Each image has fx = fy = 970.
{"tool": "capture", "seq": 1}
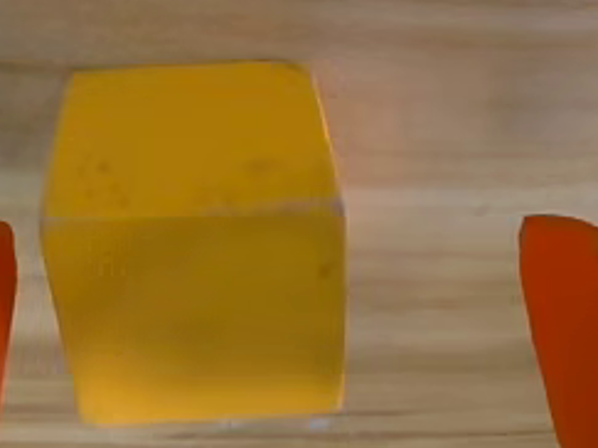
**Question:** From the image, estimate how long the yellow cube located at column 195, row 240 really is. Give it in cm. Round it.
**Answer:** ~5 centimetres.

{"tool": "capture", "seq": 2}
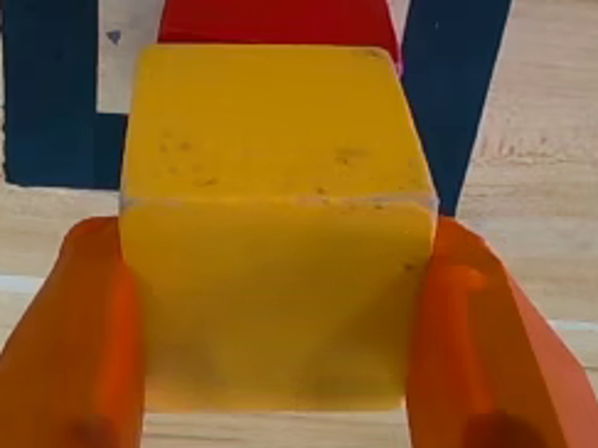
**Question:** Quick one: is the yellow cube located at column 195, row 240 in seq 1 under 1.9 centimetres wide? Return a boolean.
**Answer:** False

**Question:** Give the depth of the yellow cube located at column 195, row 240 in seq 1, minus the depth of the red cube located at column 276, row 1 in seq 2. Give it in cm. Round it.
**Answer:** -5 centimetres.

